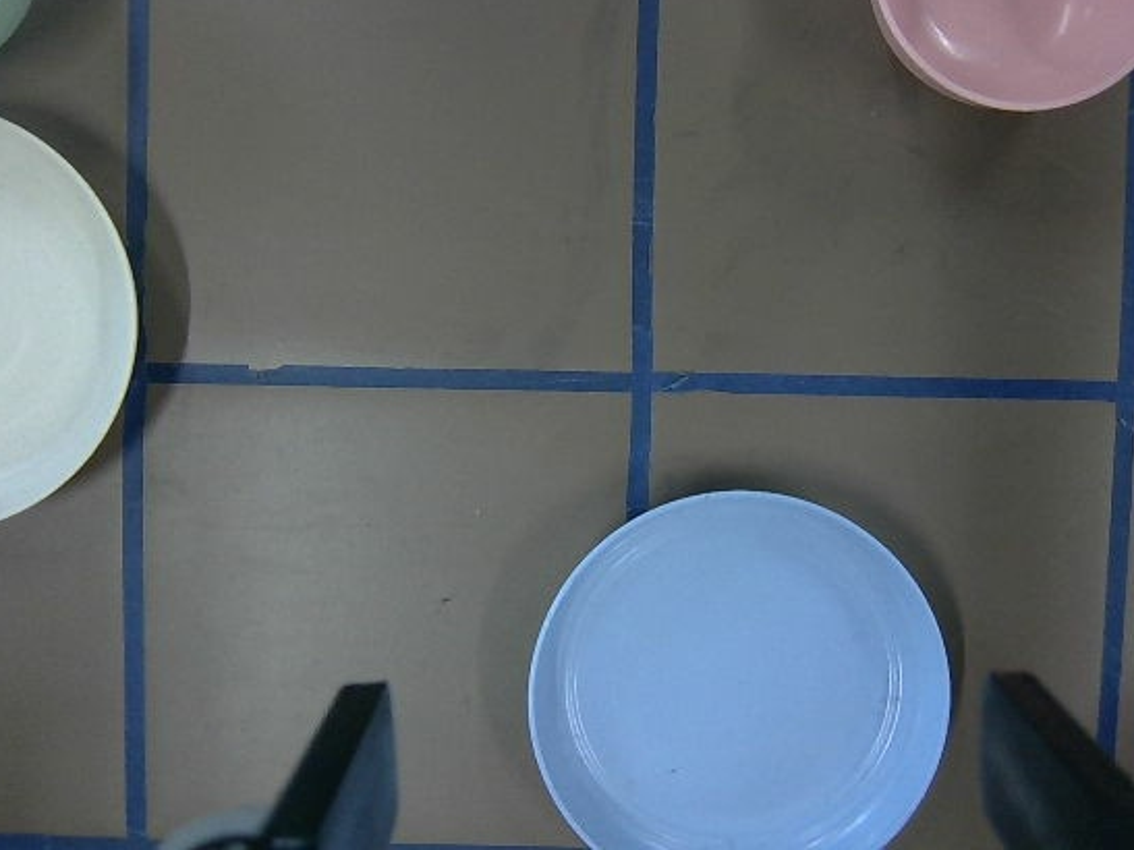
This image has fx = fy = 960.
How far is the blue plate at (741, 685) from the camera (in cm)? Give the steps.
Physical size ≈ 19.8 cm
Opposite edges: (531, 670), (948, 670)
Size in pixels = 948 - 531 = 417 px
Depth = focal length · physical size / size in pixels = 960 · 19.8 / 417 = 45.6 cm
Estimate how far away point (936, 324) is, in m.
0.470
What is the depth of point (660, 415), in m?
0.472
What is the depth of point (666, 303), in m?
0.469
